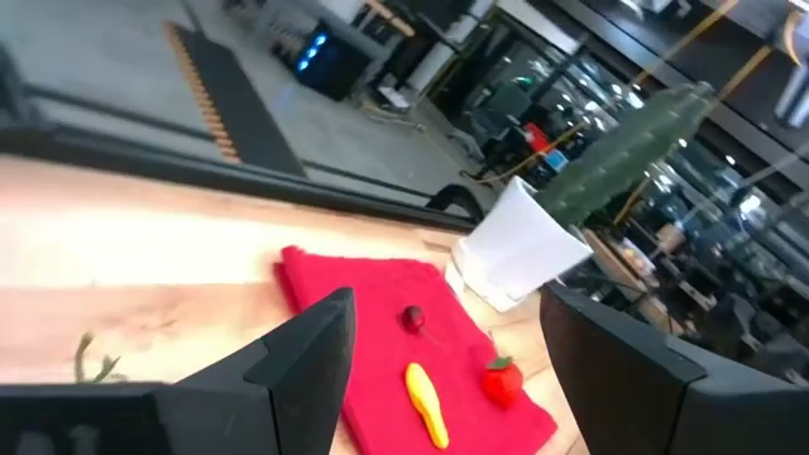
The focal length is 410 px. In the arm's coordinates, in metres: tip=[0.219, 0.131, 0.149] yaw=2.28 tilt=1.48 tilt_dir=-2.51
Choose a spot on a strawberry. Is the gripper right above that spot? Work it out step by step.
Strawberry: at (502, 377)
Spot straight below the gripper: below the image
Gap right in the image ≈ 0.212 m
Gap up in the image ≈ 0.191 m
Image right, in the arm's axes = (cos(yaw), sin(yaw)) = (cos(2.28), sin(2.28)) = (-0.651, 0.759)
Image up, in the arm's axes = (-sin(yaw), cos(yaw)) = (-0.759, -0.651)
Move = gap right × image right + gap up × image up = 0.212 × (-0.651, 0.759) + 0.191 × (-0.759, -0.651) = (-0.283, 0.037) m
New position = tip + move = (0.219, 0.131) + (-0.283, 0.037) = (-0.064, 0.168) m
Length of the move = √((-0.283)² + 0.037²) = 0.285 m
Lined up (within 0.02 m)? 0.285 ≥ 0.02, so no
